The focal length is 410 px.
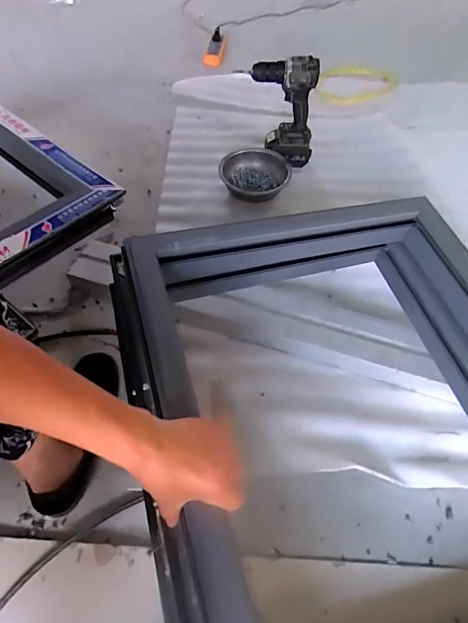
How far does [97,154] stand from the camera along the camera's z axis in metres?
1.14

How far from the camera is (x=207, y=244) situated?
0.62m

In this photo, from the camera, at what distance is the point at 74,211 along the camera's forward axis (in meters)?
0.68

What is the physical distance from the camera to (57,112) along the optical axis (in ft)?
3.69

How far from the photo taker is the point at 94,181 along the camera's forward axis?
74.2 centimetres

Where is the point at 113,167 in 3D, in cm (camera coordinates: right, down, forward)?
(-33.8, -40.5, 115.3)

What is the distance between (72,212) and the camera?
68.1cm

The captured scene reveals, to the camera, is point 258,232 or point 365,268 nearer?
point 258,232

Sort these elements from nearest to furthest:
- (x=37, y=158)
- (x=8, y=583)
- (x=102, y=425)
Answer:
(x=102, y=425), (x=8, y=583), (x=37, y=158)

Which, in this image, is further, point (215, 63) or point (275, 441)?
point (215, 63)

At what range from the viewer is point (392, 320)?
2.705 feet

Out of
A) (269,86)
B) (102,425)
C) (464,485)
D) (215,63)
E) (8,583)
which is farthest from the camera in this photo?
(215,63)

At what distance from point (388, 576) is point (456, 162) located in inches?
39.66

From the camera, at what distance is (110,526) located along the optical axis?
0.61 metres

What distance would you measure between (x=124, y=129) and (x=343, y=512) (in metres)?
1.08

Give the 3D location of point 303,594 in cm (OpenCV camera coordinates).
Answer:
(9.8, 39.9, 57.3)

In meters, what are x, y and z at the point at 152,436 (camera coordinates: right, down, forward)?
(-0.073, 0.113, 0.368)

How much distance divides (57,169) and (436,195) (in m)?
0.87

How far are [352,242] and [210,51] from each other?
45.74 inches

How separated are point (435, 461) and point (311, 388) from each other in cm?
23.1

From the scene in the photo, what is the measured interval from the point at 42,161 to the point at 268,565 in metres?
0.80

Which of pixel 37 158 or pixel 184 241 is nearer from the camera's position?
pixel 184 241

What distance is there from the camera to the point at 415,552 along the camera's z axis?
61.2 cm
